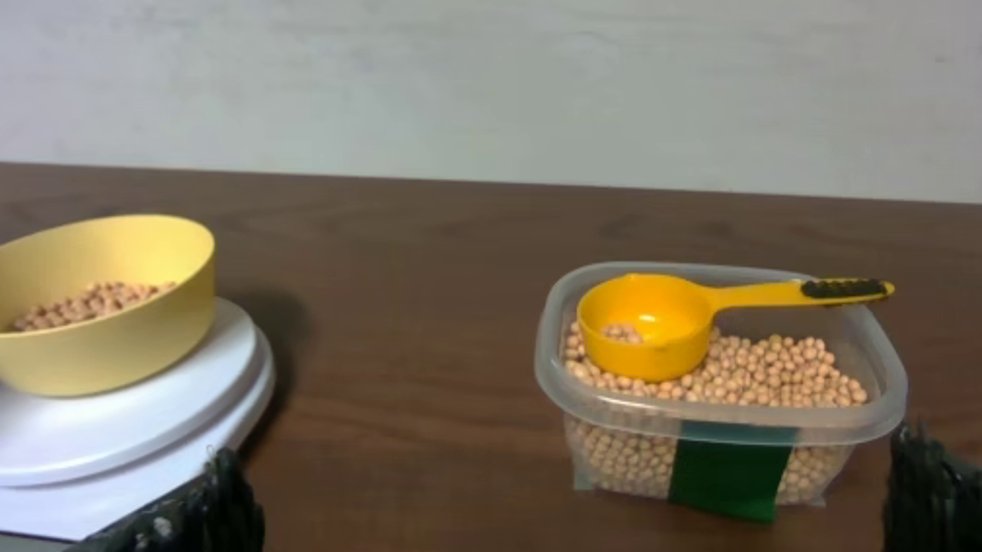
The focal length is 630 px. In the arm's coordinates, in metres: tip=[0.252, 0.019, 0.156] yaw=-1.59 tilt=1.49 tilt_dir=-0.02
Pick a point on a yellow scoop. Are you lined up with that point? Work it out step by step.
Yellow scoop: at (667, 307)
Spot straight below the gripper: below the image
Offset right in the image ≈ 0.057 m
Offset up in the image ≈ 0.211 m
Image right, in the arm's axes = (cos(yaw), sin(yaw)) = (cos(-1.59), sin(-1.59)) = (-0.019, -1.000)
Image up, in the arm's axes = (-sin(yaw), cos(yaw)) = (1.000, -0.019)
Move = offset right · image right + offset up · image up = 0.057 · (-0.019, -1.000) + 0.211 · (1.000, -0.019) = (0.210, -0.061) m
New position = tip + move = (0.252, 0.019) + (0.210, -0.061) = (0.462, -0.042) m
Length of the move = √(0.210² + (-0.061)²) = 0.219 m
Lined up (within 0.02 m)? 0.219 ≥ 0.02, so no
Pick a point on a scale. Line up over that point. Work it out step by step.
Scale: at (51, 463)
Spot straight below the gripper: below the image
Offset right in the image ≈ -0.211 m
Offset up in the image ≈ 0.127 m
Image right, in the arm's axes = (cos(yaw), sin(yaw)) = (cos(-1.59), sin(-1.59)) = (-0.019, -1.000)
Image up, in the arm's axes = (-sin(yaw), cos(yaw)) = (1.000, -0.019)
Move = offset right · image right + offset up · image up = -0.211 · (-0.019, -1.000) + 0.127 · (1.000, -0.019) = (0.131, 0.209) m
New position = tip + move = (0.252, 0.019) + (0.131, 0.209) = (0.383, 0.228) m
Length of the move = √(0.131² + 0.209²) = 0.247 m
Already lined up (within 0.02 m)? 0.247 ≥ 0.02, so no
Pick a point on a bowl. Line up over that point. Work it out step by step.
Bowl: at (86, 357)
Spot straight below the gripper: below the image
Offset right in the image ≈ -0.206 m
Offset up in the image ≈ 0.158 m
Image right, in the arm's axes = (cos(yaw), sin(yaw)) = (cos(-1.59), sin(-1.59)) = (-0.019, -1.000)
Image up, in the arm's axes = (-sin(yaw), cos(yaw)) = (1.000, -0.019)
Move = offset right · image right + offset up · image up = -0.206 · (-0.019, -1.000) + 0.158 · (1.000, -0.019) = (0.162, 0.203) m
New position = tip + move = (0.252, 0.019) + (0.162, 0.203) = (0.414, 0.222) m
Length of the move = √(0.162² + 0.203²) = 0.260 m
Already lined up (within 0.02 m)? 0.260 ≥ 0.02, so no
